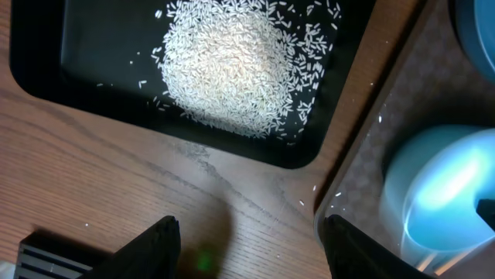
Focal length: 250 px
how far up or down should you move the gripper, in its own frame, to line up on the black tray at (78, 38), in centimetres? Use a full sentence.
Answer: In the gripper frame, the vertical correction needed to align with the black tray at (78, 38) is 5.5 cm up.
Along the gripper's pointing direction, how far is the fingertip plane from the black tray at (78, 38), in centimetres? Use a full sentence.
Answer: To be level with the black tray at (78, 38), the gripper must still advance 18.5 cm.
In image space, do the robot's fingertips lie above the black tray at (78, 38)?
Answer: No.
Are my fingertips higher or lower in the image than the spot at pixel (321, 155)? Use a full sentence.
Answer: In the image, the fingertips appear lower than the spot at pixel (321, 155).
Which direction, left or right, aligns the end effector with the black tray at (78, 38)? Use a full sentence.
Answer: The lateral correction needed for the black tray at (78, 38) is to the left.
